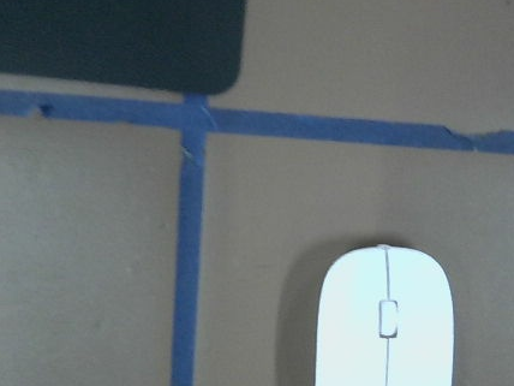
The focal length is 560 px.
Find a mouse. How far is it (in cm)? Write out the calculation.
Location: (384, 316)
Endpoints: (316, 362), (452, 366)
Apparent span = √((452 − 316)² + (366 − 362)²) = 136 px
True span ≈ 5.7 cm
Distance from the camera = focal length × true span ÷ apparent span = 560 × 5.7 ÷ 136 = 23.5 cm
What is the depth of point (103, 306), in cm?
23.8
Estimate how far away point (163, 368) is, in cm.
24.7
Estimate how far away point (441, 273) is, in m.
0.231
